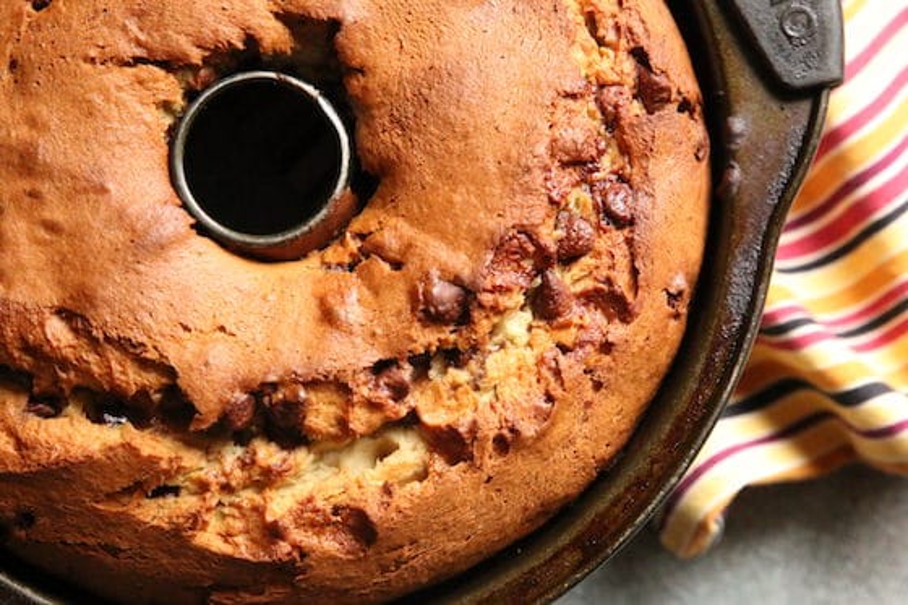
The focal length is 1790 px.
[INFO] the cake center hole located at (260, 158) measured width: 5 centimetres
[INFO] the cake center hole located at (260, 158) camera range: 48 centimetres
